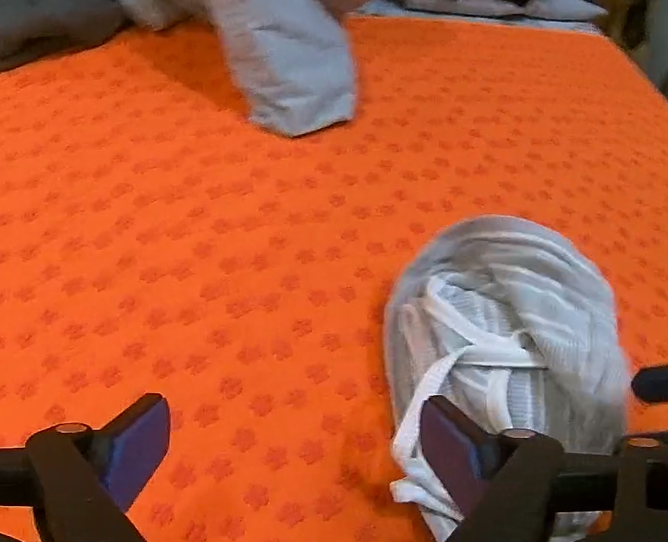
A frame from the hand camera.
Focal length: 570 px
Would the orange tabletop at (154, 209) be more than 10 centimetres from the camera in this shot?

Yes.

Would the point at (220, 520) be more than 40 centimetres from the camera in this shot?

No.

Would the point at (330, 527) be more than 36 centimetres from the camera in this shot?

No.

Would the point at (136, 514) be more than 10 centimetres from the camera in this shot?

Yes.

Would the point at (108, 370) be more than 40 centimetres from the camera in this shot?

No.

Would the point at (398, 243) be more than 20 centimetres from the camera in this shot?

Yes.

